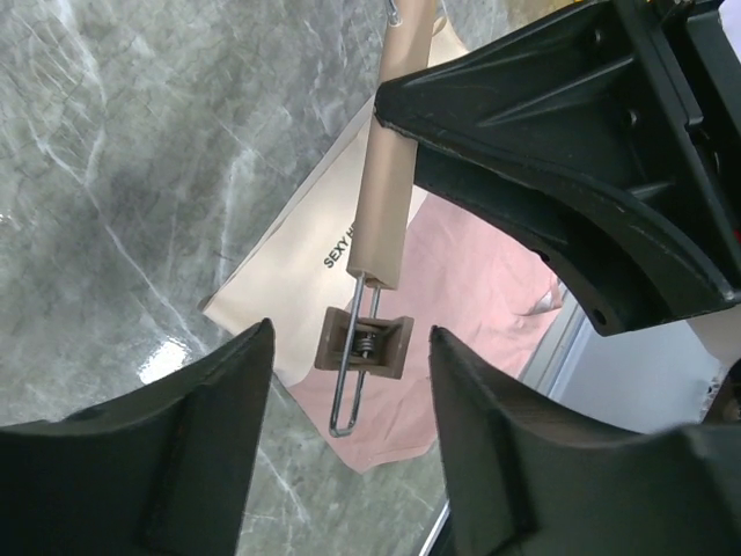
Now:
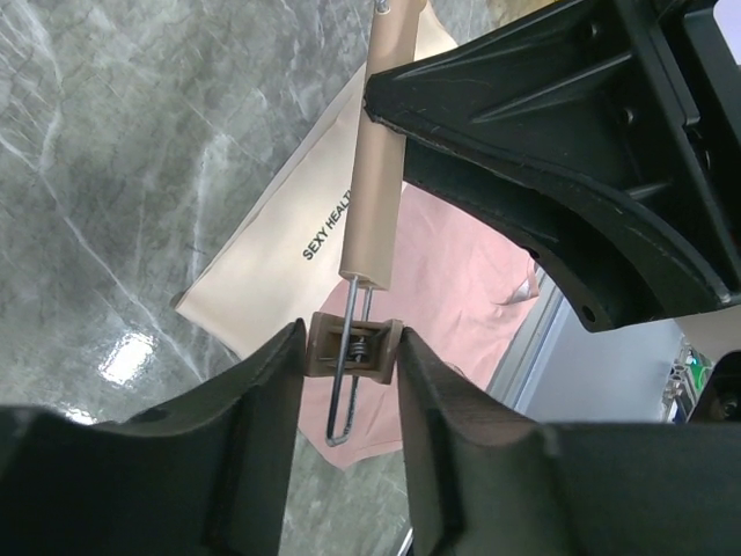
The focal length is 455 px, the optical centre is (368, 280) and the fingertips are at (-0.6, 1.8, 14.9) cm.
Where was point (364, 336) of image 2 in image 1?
[372, 333]
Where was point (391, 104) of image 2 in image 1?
[400, 110]
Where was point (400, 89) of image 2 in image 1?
[408, 96]
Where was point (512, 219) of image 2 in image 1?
[521, 222]
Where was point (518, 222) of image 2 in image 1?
[526, 225]
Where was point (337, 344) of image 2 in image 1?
[344, 339]
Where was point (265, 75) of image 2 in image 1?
[290, 94]
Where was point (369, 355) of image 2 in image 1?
[375, 351]
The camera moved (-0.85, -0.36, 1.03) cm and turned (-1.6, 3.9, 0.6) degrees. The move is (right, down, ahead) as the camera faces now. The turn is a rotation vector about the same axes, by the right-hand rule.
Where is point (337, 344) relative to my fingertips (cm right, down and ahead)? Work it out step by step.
Same point in image 1: (344, 339)
Lens distortion: small
Without the rotation = (344, 339) rotated by (1.6, -3.9, -0.6) degrees = (313, 327)
Disparity in x = 313 - 337 = -24 px
Pixels from centre = 313 - 368 = -55 px
Depth = (focal length * move right - pixels from centre * move ahead) / disparity = (455 * (-0.85) - (-55) * 1.03) / (-24) = (-386.75 - (-56.65)) / (-24) = -330.1 / (-24) = 13.8 cm
Right of the camera = (x - centre x) * depth / focal length = (337 - 368) * 13.8 / 455 = -0.9 cm
Down from the camera = (y - centre y) * depth / focal length = (344 - 280) * 13.8 / 455 = 1.9 cm
Offset = (right, down, depth) - fingertips = (-0.9, 1.9, 13.8) - (-0.6, 1.8, 14.9) = (-0.3, 0.1, -1.1) cm
If I closed now, would that point be between the fingertips? yes
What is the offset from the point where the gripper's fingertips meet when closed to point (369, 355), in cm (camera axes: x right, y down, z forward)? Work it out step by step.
Same point in image 1: (375, 351)
Lens distortion: small
Without the rotation = (375, 351) rotated by (1.6, -3.9, -0.6) degrees = (345, 338)
Disparity in x = 345 - 369 = -24 px
Pixels from centre = 345 - 368 = -23 px
Depth = (focal length * move right - pixels from centre * move ahead) / disparity = (455 * (-0.85) - (-23) * 1.03) / (-24) = (-386.75 - (-23.69)) / (-24) = -363.06 / (-24) = 15.1 cm
Right of the camera = (x - centre x) * depth / focal length = (369 - 368) * 15.1 / 455 = 0.0 cm
Down from the camera = (y - centre y) * depth / focal length = (355 - 280) * 15.1 / 455 = 2.5 cm
Offset = (right, down, depth) - fingertips = (0.0, 2.5, 15.1) - (-0.6, 1.8, 14.9) = (0.6, 0.7, 0.2) cm
If I closed now, would that point be between the fingertips? yes
